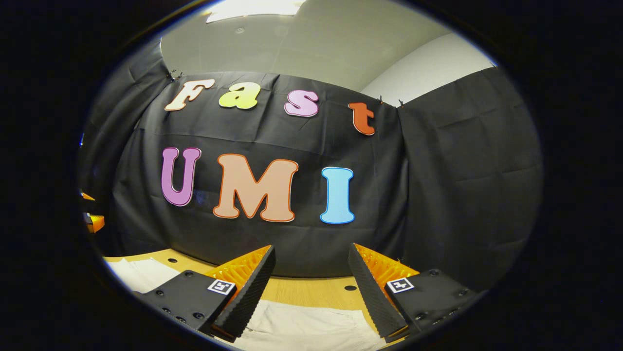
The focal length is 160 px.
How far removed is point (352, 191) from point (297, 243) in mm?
360

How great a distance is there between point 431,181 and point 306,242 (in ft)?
2.447

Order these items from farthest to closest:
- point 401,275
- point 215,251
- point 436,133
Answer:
point 436,133
point 215,251
point 401,275

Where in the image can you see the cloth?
[141, 273]

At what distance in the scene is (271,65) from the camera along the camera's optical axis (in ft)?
4.978

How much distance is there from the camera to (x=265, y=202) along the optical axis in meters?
0.584

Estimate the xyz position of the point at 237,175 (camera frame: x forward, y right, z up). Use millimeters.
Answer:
(567, -294, 16)

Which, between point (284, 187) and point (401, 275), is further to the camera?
point (284, 187)

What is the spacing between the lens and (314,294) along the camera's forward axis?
0.461 meters

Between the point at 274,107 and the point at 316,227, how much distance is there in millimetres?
664

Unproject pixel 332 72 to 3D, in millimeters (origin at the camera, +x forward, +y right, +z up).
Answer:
(1638, 282, 1656)

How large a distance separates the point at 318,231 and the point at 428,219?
24.36 inches

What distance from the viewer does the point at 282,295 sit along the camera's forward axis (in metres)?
0.427

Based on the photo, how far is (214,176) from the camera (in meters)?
0.548

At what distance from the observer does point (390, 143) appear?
840 millimetres

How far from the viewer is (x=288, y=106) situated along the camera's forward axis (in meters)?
0.693

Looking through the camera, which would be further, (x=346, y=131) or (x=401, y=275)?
(x=346, y=131)

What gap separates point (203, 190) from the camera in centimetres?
52.5
